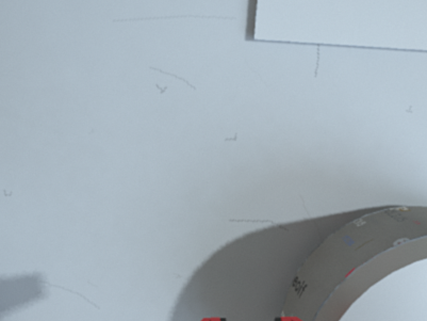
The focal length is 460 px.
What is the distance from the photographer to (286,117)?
0.495 ft

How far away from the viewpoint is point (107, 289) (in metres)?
0.157

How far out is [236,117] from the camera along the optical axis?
15.0cm

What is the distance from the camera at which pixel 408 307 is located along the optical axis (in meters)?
0.127

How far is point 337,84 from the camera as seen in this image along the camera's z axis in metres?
0.150

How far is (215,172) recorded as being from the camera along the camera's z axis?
0.152 metres

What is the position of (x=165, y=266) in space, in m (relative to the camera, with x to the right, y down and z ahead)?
(-0.016, 0.037, 0.157)

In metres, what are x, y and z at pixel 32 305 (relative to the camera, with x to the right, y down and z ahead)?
(-0.063, 0.050, 0.156)

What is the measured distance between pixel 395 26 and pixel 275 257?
82 mm

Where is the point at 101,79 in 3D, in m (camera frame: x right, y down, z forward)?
(-0.035, -0.025, 0.145)

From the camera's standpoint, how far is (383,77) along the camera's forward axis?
0.151 m

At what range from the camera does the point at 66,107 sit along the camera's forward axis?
0.478 ft

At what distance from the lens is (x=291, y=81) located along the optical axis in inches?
5.87
